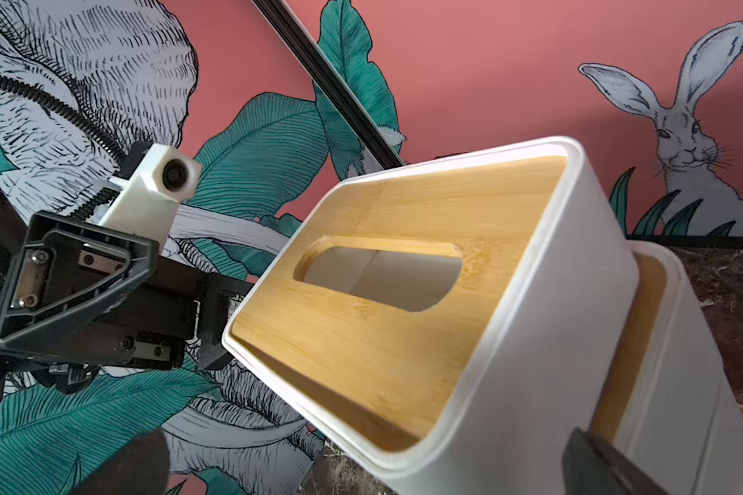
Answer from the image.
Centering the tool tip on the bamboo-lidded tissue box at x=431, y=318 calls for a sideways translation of 2.2 centimeters to the right.
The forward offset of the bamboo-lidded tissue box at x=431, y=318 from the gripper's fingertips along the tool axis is 4.2 centimeters.
